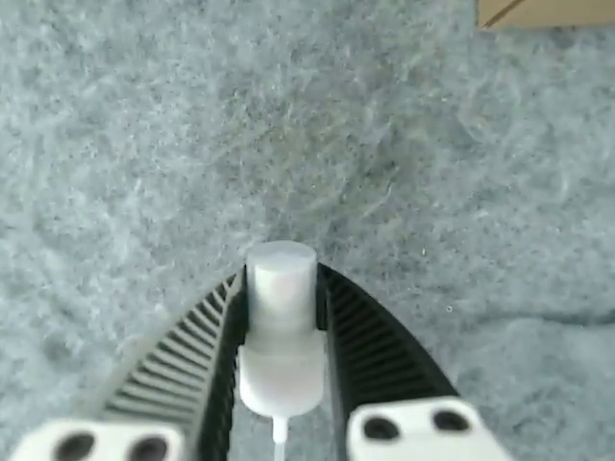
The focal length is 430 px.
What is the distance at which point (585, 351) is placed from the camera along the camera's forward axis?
16.3 centimetres

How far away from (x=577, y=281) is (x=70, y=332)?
0.190 metres

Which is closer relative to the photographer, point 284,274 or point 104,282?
point 284,274

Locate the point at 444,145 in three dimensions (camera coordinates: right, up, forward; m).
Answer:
(0.050, 0.032, 0.156)

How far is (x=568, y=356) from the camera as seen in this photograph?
163 mm

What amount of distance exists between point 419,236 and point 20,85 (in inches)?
6.03

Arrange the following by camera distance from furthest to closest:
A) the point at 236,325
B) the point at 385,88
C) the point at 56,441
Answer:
the point at 385,88 > the point at 236,325 > the point at 56,441

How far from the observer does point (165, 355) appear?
3.72 inches

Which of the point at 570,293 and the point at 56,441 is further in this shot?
the point at 570,293

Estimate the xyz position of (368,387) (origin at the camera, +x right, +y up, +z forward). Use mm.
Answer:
(13, -31, 87)

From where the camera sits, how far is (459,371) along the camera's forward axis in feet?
0.540

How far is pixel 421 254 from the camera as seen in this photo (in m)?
0.160

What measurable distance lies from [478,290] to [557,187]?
0.047 meters

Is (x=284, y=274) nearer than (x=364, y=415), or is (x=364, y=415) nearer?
(x=364, y=415)

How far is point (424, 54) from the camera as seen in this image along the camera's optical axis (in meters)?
0.152

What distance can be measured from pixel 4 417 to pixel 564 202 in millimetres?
228

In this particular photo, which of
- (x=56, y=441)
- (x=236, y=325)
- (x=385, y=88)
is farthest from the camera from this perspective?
(x=385, y=88)

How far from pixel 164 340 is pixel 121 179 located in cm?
8.1

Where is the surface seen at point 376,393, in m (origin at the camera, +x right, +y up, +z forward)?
(0.014, -0.031, 0.085)

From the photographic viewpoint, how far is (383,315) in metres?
0.108

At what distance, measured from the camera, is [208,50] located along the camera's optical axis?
0.501 ft

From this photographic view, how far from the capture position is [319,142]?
0.156m

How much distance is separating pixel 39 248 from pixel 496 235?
0.168m
